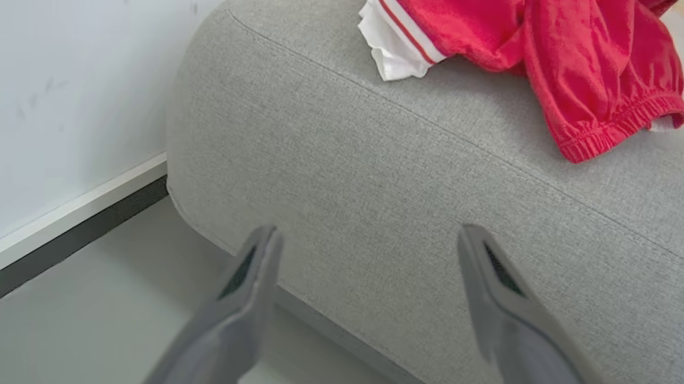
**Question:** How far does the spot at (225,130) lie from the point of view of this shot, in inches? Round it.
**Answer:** Close to 15in.

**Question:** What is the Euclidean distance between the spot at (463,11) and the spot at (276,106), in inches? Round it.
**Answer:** Estimated: 6in.

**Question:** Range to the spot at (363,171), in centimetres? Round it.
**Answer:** It's about 33cm away.

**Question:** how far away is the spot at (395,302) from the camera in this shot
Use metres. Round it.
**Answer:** Its depth is about 0.36m.

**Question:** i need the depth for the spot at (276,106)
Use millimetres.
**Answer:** About 350mm.

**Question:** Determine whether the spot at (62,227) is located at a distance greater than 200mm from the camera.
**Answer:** Yes

